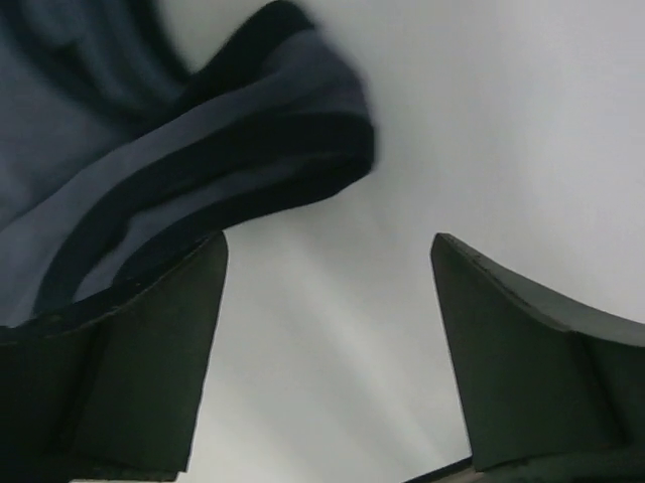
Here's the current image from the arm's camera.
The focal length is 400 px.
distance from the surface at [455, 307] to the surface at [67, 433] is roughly 0.105 m
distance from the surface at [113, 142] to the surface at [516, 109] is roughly 0.216 m
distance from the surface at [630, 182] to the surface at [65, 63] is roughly 0.303 m
